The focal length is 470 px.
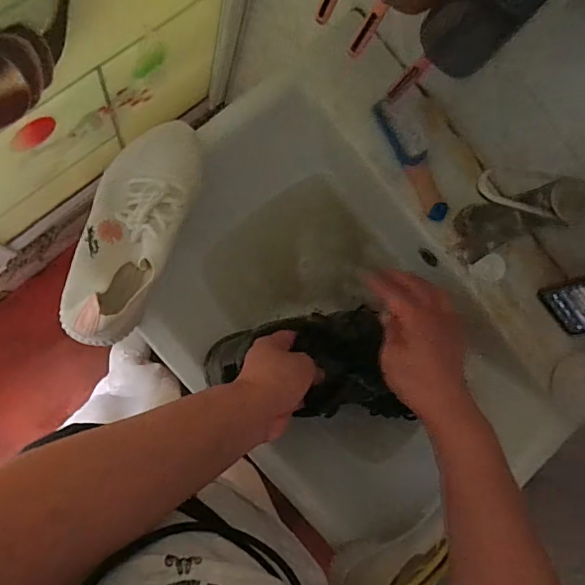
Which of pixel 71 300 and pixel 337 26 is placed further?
pixel 337 26

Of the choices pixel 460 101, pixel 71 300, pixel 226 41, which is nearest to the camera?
pixel 71 300

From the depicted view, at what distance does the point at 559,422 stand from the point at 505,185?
31.8 cm

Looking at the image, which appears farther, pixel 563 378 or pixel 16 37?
pixel 563 378

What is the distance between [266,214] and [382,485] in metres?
0.409

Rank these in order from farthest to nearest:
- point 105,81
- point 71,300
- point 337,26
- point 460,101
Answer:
point 105,81, point 337,26, point 460,101, point 71,300

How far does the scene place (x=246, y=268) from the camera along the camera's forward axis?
677mm

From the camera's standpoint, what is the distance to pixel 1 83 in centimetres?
53.9

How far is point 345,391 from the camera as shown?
0.485 metres

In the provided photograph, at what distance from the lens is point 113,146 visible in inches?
35.32

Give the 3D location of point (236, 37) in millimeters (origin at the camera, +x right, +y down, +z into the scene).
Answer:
(-100, -454, 835)

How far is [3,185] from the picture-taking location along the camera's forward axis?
0.751 meters

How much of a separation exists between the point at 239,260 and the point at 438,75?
34.8cm

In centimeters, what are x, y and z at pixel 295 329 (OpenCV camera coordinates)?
(0.3, 3.8, 48.6)

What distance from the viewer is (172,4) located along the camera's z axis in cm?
66.4

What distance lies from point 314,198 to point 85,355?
88.5 cm

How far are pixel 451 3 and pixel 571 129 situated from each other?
0.696 feet

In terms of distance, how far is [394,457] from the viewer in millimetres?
649

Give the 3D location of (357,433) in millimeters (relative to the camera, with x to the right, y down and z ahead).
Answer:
(92, 200, 667)

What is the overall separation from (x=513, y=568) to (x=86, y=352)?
117.3cm

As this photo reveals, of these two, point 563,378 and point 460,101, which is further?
point 563,378

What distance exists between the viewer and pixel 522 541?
0.329m

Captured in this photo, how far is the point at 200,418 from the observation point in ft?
1.093
